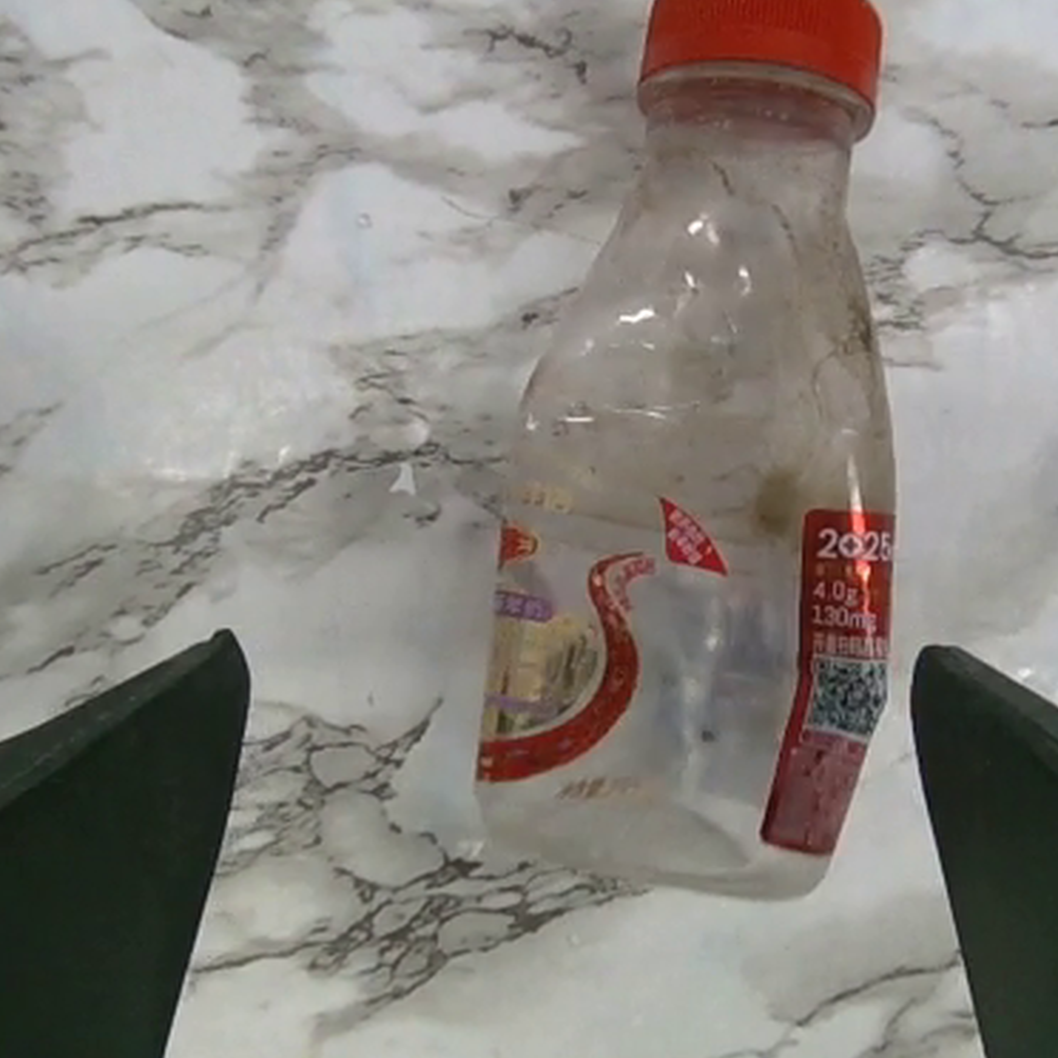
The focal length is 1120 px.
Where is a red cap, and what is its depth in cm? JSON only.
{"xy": [786, 15], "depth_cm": 16.7}
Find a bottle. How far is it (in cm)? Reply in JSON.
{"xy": [692, 601], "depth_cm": 16.3}
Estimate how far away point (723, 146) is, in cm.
17.1
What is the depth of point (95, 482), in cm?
20.8
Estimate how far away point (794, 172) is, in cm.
17.1
